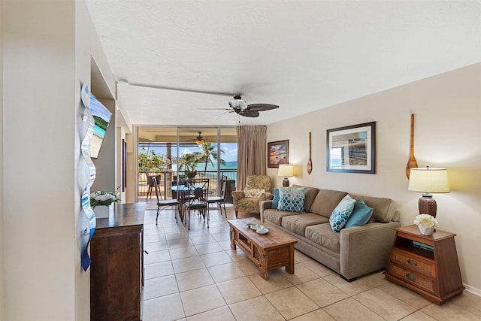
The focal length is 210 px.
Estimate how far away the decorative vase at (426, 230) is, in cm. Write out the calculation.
Endpoints: (417, 226), (435, 229)
True size ≈ 19.1 cm
Size in the image = √((435 − 417)² + (229 − 226)²) = 18 px
Depth = focal length × true size / size in the image = 210 × 19.1 / 18 = 222.8 cm
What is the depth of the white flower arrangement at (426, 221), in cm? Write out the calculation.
Endpoints: (414, 219), (438, 224)
True size ≈ 25.6 cm
Size in the image = √((438 − 414)² + (224 − 219)²) = 25 px
Depth = focal length × true size / size in the image = 210 × 25.6 / 25 = 215.0 cm
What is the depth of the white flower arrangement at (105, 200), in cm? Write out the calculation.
Endpoints: (90, 202), (119, 198)
True size ≈ 23.6 cm
Size in the image = √((119 − 90)² + (202 − 198)²) = 29 px
Depth = focal length × true size / size in the image = 210 × 23.6 / 29 = 170.9 cm
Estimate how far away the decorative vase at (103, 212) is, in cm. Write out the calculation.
Endpoints: (93, 211), (114, 210)
True size ≈ 19.2 cm
Size in the image = √((114 − 93)² + (211 − 210)²) = 21 px
Depth = focal length × true size / size in the image = 210 × 19.2 / 21 = 192.0 cm
